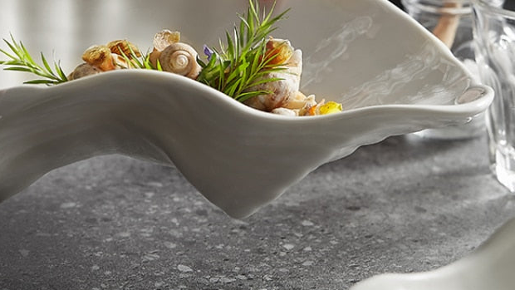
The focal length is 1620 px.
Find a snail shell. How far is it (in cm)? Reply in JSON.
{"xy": [275, 91], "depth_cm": 79.8}
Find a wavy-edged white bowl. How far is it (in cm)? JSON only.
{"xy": [152, 104], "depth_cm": 73.6}
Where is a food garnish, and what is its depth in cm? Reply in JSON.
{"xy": [219, 66], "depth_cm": 82.4}
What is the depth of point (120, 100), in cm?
73.5
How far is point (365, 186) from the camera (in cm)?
94.6
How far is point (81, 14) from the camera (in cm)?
89.6
